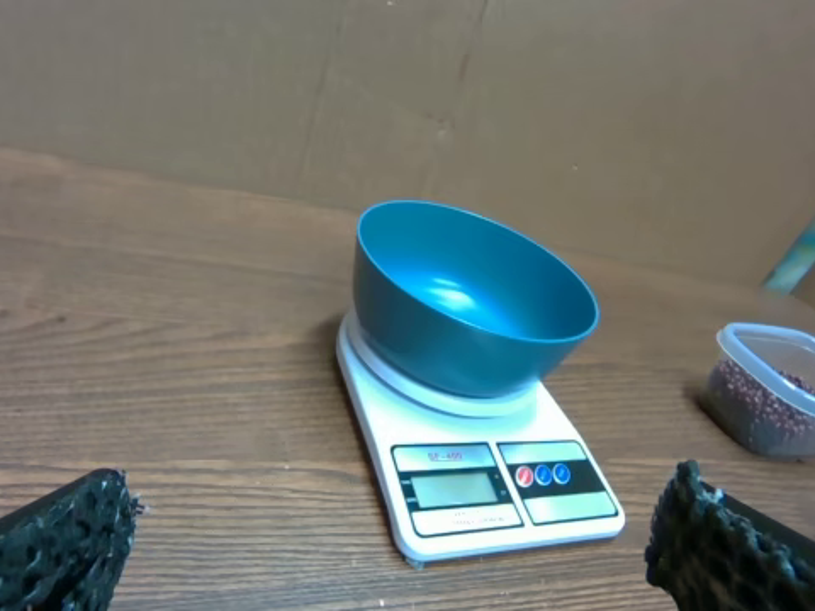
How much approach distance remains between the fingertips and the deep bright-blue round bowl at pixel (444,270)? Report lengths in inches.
13.2

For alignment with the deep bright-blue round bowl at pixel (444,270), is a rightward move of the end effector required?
Yes.

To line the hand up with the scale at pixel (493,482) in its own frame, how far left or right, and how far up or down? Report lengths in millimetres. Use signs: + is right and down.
[52, 159]

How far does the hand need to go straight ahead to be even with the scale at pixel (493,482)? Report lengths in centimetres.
17.1

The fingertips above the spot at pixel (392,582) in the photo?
Yes.

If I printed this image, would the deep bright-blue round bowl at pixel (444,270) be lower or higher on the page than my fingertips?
Higher.

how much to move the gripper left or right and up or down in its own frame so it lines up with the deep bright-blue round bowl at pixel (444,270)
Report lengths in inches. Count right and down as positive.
[1.3, 3.8]

